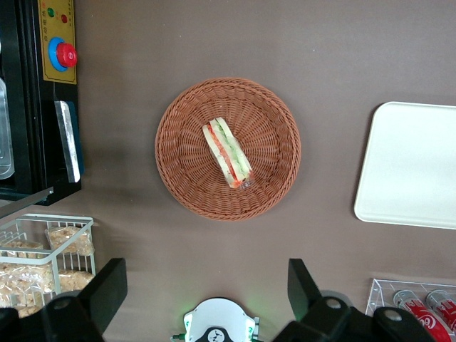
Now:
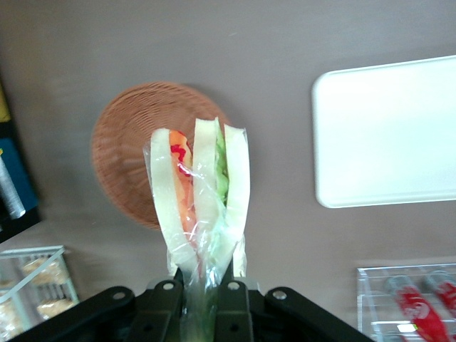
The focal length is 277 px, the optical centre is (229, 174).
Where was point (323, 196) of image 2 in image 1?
[358, 209]
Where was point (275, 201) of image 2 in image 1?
[314, 207]
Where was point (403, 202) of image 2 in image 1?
[424, 226]
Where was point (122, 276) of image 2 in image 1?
[145, 257]
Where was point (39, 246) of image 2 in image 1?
[67, 215]
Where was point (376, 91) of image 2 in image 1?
[425, 126]
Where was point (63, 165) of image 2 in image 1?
[115, 138]
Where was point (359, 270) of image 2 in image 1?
[374, 280]
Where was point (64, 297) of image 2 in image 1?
[83, 269]
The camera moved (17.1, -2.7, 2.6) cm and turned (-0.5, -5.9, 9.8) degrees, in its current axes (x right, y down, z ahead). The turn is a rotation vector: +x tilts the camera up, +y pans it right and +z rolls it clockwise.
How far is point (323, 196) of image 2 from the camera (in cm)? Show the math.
In image 1: (358, 209)
Lens distortion: small
Corrected for the turn = (358, 209) rotated by (0.5, 5.9, -9.8) degrees = (399, 182)
Disparity in x = 399 - 323 = 76 px
Pixels from centre = 399 - 229 = 170 px
Depth = (focal length × move right - pixels from centre × move ahead) / disparity = (277 × 17.1 - 170 × 2.6) / 76 = (4736.7 - 442) / 76 = 4294.7 / 76 = 56.5 cm
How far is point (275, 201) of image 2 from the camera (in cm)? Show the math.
In image 1: (314, 207)
Lens distortion: small
Corrected for the turn = (314, 207) rotated by (0.5, 5.9, -9.8) degrees = (351, 188)
Disparity in x = 351 - 275 = 76 px
Pixels from centre = 351 - 229 = 122 px
Depth = (focal length × move right - pixels from centre × move ahead) / disparity = (277 × 17.1 - 122 × 2.6) / 76 = (4736.7 - 317.2) / 76 = 4419.5 / 76 = 58.2 cm
